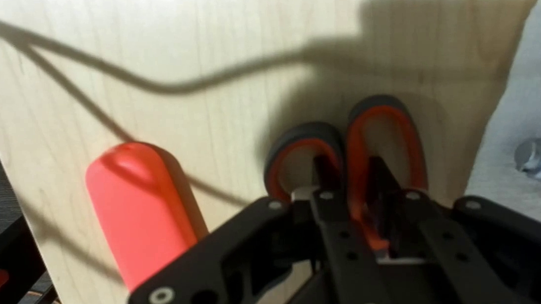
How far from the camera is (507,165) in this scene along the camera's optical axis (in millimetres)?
161

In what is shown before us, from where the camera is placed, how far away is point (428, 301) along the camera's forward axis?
0.269 ft

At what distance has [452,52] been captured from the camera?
14.6cm

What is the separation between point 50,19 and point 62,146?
0.06 meters

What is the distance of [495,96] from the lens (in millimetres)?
152

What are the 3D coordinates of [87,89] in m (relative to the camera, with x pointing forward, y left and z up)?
(0.164, 0.081, 0.028)

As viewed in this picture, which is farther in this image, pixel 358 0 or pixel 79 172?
pixel 79 172

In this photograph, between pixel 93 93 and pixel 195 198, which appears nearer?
pixel 93 93

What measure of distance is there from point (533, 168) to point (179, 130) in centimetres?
15.6

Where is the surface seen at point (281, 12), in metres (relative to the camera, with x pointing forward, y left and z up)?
(0.144, -0.005, 0.056)

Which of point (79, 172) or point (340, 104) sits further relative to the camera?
point (79, 172)

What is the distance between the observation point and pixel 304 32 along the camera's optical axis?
147 mm

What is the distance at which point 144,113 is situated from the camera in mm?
167

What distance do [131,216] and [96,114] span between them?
1.94 inches

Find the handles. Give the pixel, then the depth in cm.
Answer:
[357, 161], 15.9 cm

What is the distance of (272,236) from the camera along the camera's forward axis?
11.5 centimetres

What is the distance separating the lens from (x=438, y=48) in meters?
0.15

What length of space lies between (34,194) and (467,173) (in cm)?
21.6
